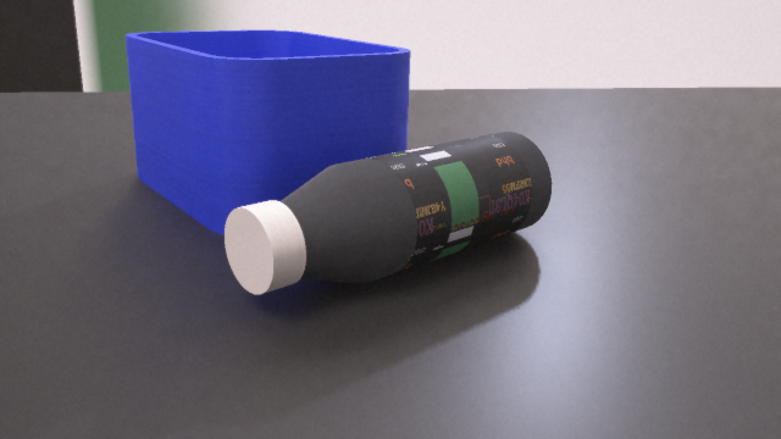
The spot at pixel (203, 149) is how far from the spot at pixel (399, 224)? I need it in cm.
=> 11
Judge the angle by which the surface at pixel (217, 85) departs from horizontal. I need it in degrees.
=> 90
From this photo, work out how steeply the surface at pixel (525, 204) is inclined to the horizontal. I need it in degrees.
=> 85
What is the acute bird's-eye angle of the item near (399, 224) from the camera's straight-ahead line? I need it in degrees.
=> 46
